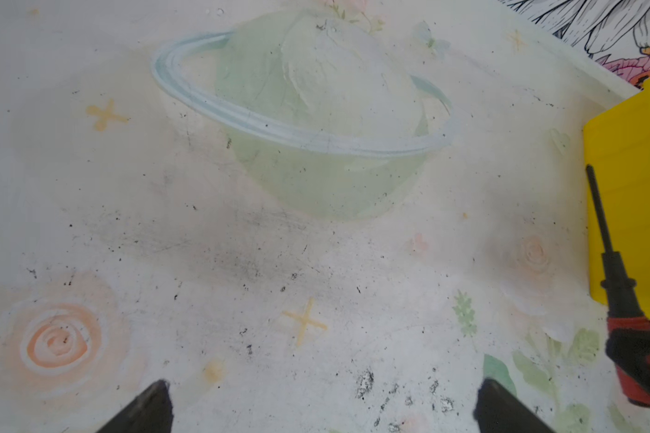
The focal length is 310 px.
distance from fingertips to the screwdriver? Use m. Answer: Approximately 0.175 m.
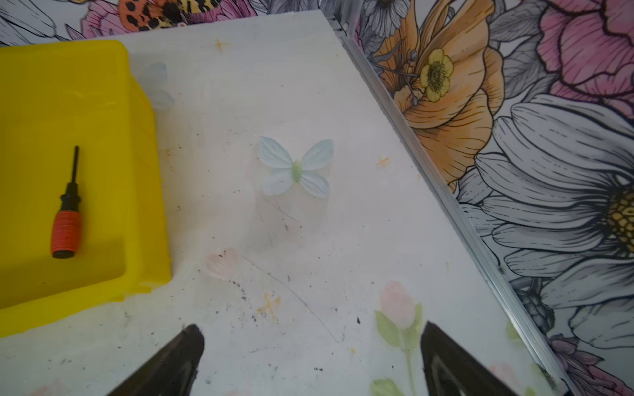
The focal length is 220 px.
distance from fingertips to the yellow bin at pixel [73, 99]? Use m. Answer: Approximately 0.357 m.
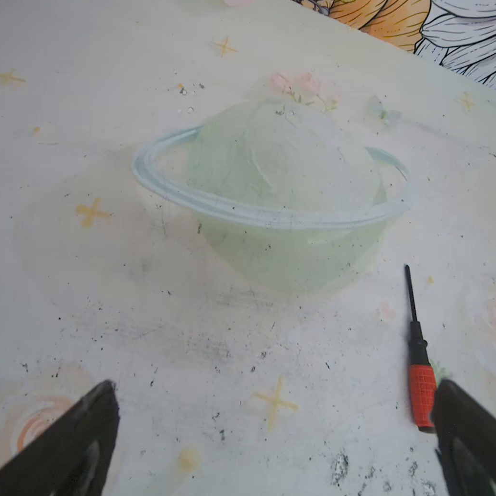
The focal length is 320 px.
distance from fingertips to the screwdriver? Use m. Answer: Approximately 0.199 m.
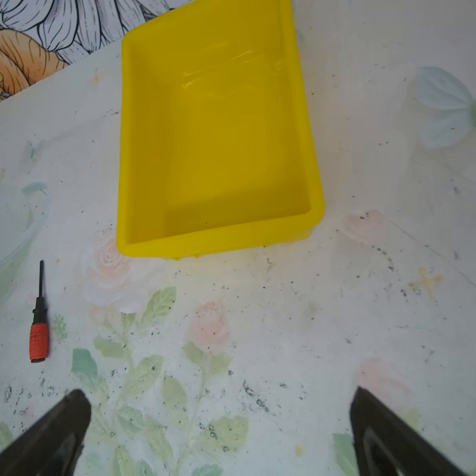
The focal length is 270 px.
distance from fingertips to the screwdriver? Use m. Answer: Approximately 0.321 m.
